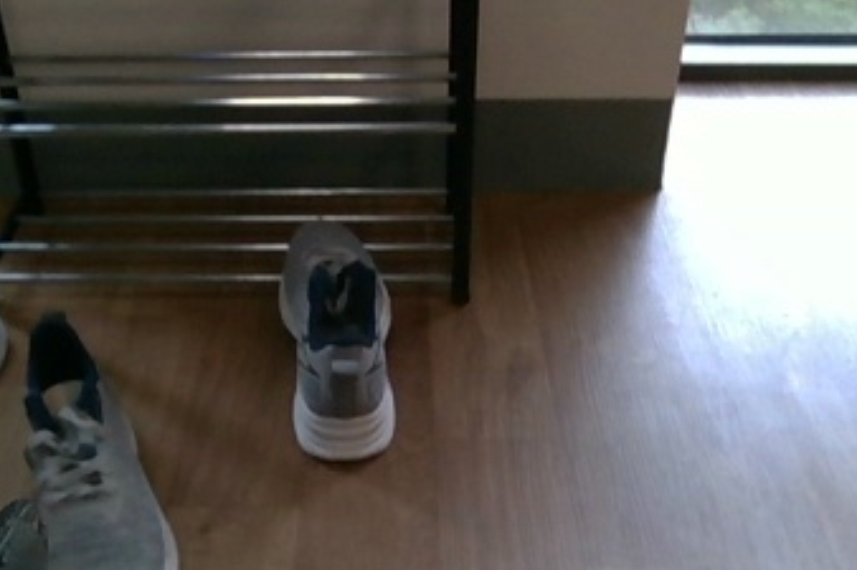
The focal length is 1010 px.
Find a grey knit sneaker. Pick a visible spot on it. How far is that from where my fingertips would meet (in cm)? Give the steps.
Where the fingertips would meet: pixel (463, 537), depth ≈ 10.0 cm
Grey knit sneaker: pixel (335, 297), depth ≈ 85.8 cm
Forward = object depth - fingertip depth = 85.8 - 10.0 = 75.8 cm
Right of the fingertips ≈ -4.8 cm
Down from the fingertips ≈ -3.4 cm
Total distance = √(forward² + right² + down²) = √(75.8² + (-4.8)² + (-3.4)²) = 76.0 cm
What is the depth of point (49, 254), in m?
1.153
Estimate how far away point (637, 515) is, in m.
0.817
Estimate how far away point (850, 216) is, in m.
1.190
